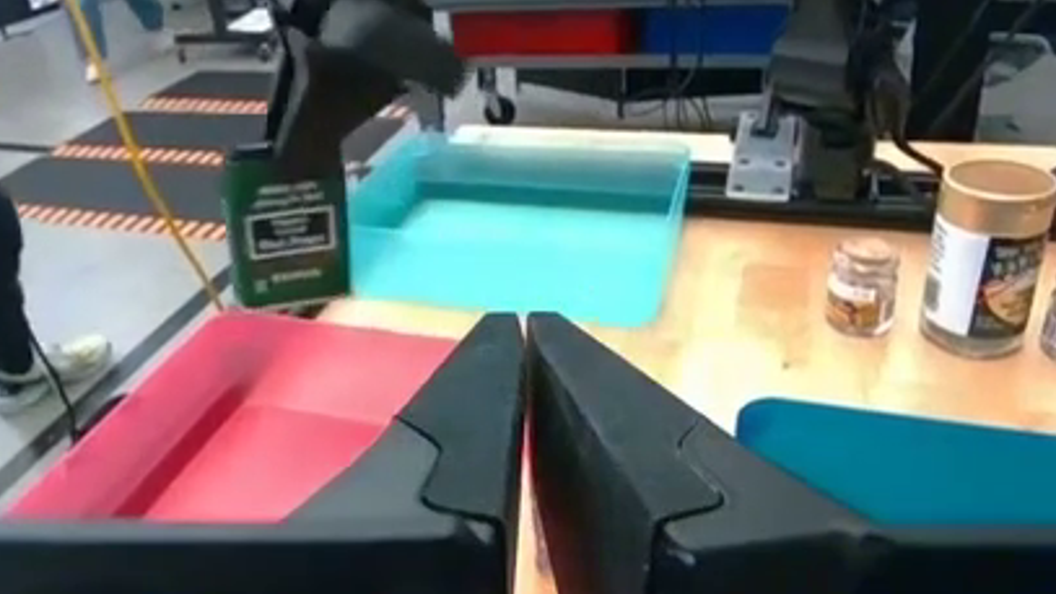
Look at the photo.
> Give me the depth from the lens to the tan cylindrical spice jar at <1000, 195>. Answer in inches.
18.5 inches
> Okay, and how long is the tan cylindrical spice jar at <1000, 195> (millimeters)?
119 millimeters
